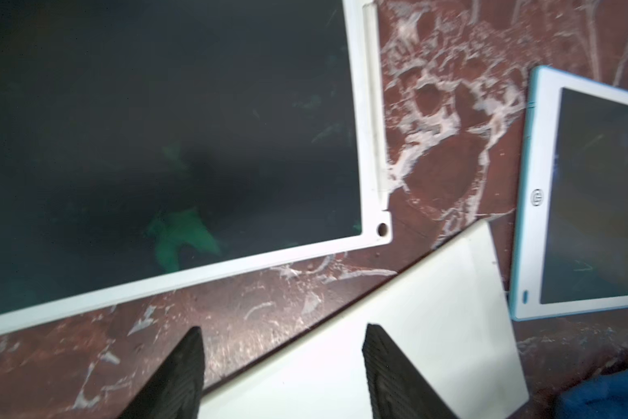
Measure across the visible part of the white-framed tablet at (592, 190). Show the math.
Physical size ≈ 19.1 cm
Edges: (592, 81), (592, 310)
Apparent size = 310 − 81 = 229 px
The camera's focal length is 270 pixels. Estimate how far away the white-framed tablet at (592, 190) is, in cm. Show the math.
Distance = focal length × physical size / apparent size = 270 × 19.1 / 229 = 22.5 cm
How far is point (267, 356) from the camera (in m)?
0.162
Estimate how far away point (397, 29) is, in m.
0.178
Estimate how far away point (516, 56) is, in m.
0.212
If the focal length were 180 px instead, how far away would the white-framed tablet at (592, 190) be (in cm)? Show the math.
Distance = focal length × physical size / apparent size = 180 × 19.1 / 229 = 15.0 cm
